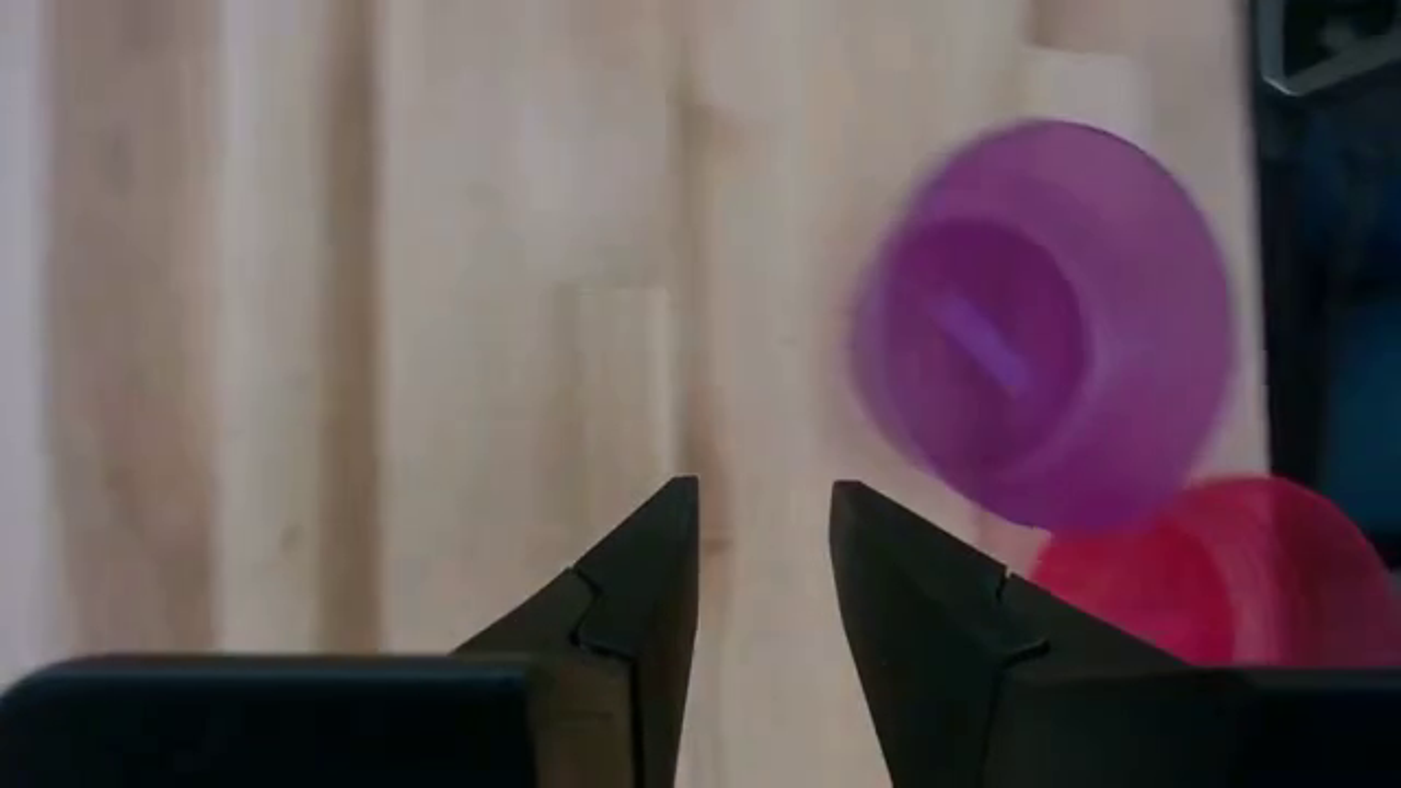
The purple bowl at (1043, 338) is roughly 5 inches across.
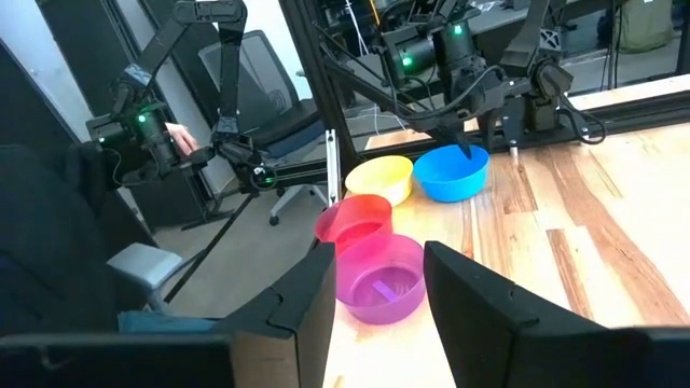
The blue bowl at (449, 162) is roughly 4 inches across.
